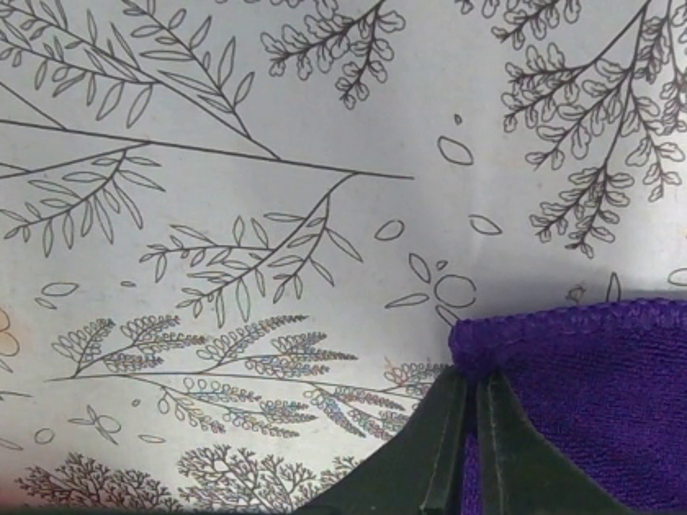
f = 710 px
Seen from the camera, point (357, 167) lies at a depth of 0.129 m.
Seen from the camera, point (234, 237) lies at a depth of 0.144 m.
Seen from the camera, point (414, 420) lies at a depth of 0.110 m.
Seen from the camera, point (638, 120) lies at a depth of 0.110 m.
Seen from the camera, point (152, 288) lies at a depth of 0.156 m.
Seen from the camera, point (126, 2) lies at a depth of 0.125 m.
